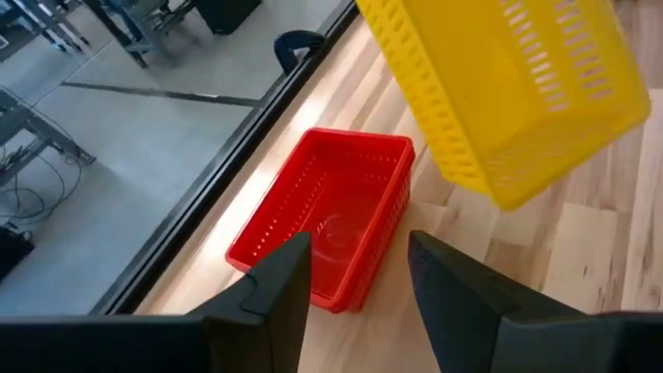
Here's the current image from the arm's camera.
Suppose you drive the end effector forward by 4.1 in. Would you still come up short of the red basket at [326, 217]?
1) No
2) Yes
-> 2
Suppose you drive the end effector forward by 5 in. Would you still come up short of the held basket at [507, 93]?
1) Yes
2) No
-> 1
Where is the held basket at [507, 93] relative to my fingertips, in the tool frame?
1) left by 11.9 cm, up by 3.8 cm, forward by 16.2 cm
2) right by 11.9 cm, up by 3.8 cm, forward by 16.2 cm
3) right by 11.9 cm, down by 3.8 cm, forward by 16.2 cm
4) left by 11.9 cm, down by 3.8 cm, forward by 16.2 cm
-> 2
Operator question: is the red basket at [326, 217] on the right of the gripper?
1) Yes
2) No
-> 2
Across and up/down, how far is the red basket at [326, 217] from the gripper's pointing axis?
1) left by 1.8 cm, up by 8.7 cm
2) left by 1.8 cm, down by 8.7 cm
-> 2
